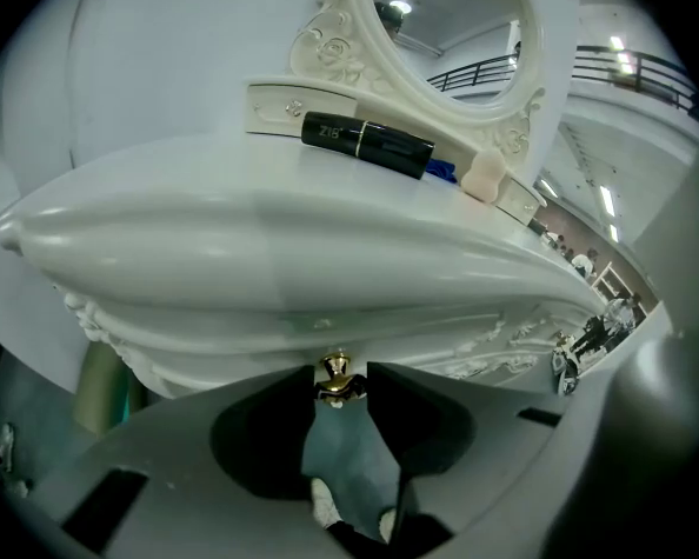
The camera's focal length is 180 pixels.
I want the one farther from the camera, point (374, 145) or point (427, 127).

point (427, 127)

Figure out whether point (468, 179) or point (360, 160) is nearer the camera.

point (360, 160)

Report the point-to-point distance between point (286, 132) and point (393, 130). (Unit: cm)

roughly 23.4 centimetres

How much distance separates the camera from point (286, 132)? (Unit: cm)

roughly 21.4 centimetres

